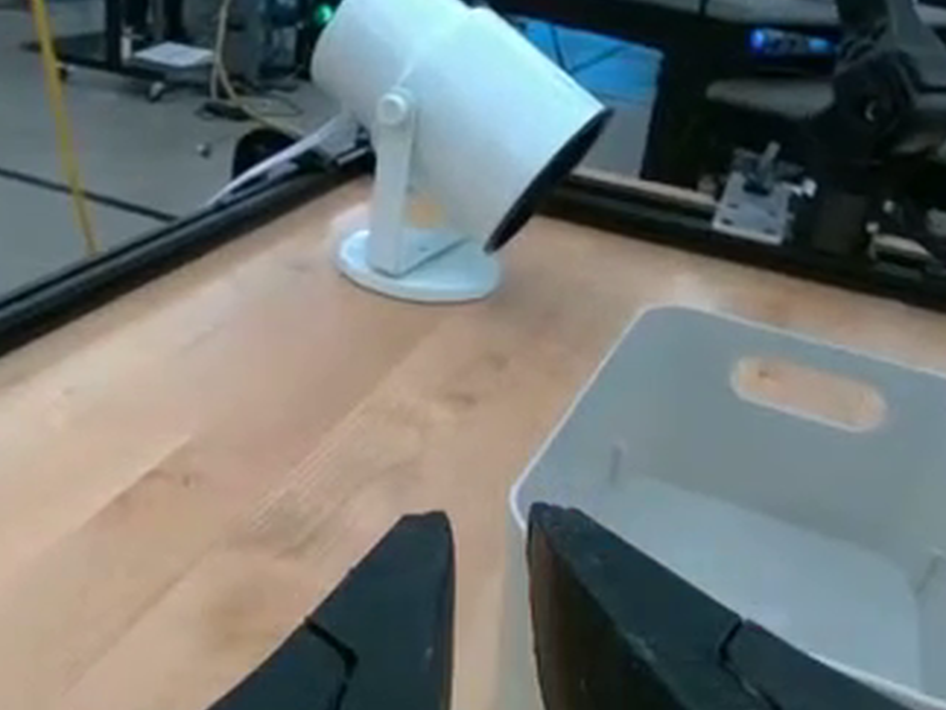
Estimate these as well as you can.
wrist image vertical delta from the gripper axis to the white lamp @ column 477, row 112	up: 0.4 inches
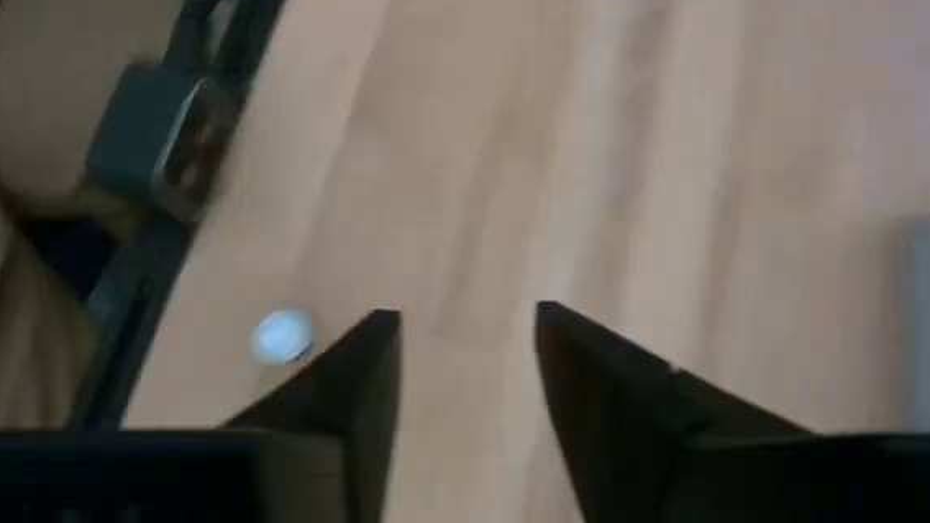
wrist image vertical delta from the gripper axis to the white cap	down: 1.4 inches
